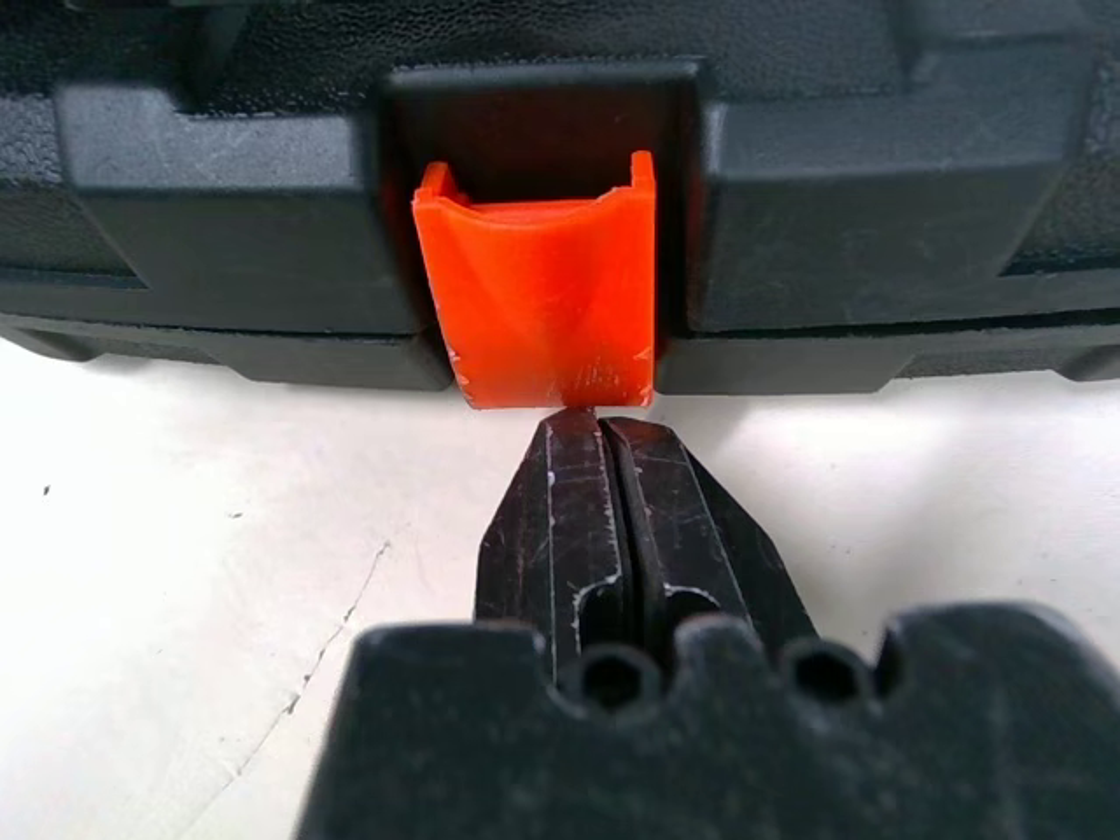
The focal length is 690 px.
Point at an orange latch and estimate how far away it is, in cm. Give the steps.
Location: (543, 284)
Edges: (431, 285), (653, 278)
Size in pixels = sqrt((653 - 431)^2 + (285 - 278)^2) = 222 px
True size ≈ 2.4 cm
Depth = focal length * true size / size in pixels = 690 * 2.4 / 222 = 7.5 cm
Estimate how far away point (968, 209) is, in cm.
6.3
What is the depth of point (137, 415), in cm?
12.5
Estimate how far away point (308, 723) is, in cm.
10.4
